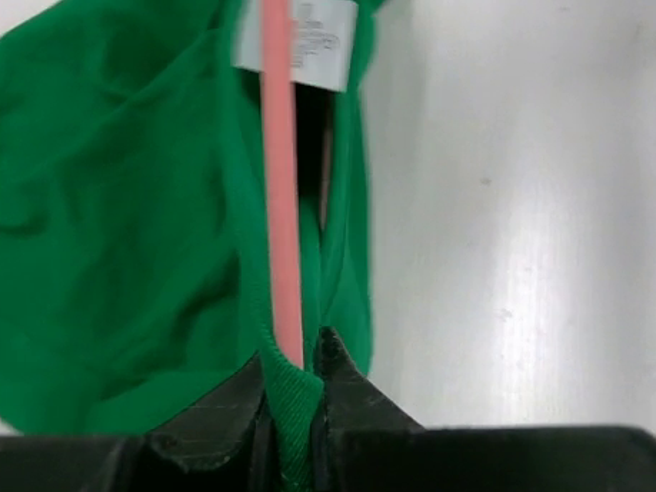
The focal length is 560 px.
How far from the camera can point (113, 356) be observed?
31.5 cm

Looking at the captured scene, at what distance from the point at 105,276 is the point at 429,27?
0.273 meters

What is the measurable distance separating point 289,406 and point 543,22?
0.389m

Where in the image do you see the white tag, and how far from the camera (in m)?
(319, 37), 0.171 m

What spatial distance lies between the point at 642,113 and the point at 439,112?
13.5cm

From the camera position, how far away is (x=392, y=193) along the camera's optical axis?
1.159 feet

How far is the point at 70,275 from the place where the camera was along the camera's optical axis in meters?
0.332

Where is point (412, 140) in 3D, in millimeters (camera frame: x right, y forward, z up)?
(54, 366, 68)

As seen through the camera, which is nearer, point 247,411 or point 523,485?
point 523,485

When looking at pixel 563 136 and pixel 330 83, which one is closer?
pixel 330 83

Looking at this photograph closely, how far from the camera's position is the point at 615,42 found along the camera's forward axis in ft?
1.289

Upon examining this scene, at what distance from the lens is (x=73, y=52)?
1.226 ft

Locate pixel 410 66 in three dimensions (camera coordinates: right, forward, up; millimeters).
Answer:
(56, 386, 121)

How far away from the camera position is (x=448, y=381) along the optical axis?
1.032 ft

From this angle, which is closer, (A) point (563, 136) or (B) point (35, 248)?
(B) point (35, 248)

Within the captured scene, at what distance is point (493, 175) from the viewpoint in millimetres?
358

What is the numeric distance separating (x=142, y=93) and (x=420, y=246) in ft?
0.664

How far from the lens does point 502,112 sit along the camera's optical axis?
0.374 metres
